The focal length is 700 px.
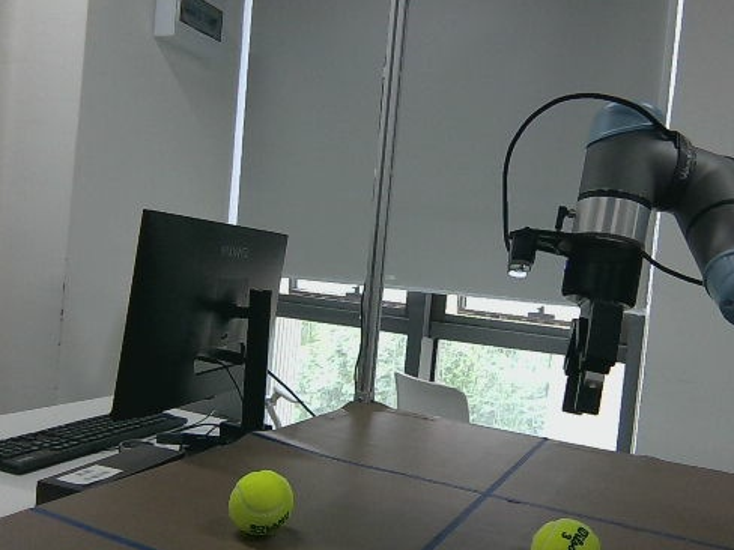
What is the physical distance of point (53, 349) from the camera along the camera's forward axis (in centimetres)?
231.1

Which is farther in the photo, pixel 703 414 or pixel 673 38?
pixel 673 38

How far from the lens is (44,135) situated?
235.0cm

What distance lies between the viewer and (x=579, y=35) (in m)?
2.530

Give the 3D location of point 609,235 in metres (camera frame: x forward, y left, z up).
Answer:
(0.663, -0.233, 0.038)

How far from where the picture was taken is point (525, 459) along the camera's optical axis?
113.6 cm

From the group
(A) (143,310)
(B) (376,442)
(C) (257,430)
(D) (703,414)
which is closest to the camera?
(A) (143,310)

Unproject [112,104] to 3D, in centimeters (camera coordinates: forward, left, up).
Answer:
(242.7, 86.6, 58.1)

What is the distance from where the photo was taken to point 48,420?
150.8 cm

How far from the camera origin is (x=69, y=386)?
2342 millimetres

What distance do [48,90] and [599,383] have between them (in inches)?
88.01

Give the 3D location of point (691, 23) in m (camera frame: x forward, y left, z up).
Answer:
(2.307, -1.086, 0.845)

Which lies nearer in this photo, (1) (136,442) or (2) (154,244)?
(2) (154,244)

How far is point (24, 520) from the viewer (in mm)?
735

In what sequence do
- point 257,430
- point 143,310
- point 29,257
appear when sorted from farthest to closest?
point 29,257 → point 257,430 → point 143,310

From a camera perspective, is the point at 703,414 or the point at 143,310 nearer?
the point at 143,310

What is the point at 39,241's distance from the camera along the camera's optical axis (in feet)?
7.692

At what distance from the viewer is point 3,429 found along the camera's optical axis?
55.74 inches

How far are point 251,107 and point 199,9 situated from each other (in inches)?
18.80

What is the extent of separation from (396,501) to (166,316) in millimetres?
472

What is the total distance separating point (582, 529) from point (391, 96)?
1.010 meters

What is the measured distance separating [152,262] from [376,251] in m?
0.517

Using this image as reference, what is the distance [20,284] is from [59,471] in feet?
4.498
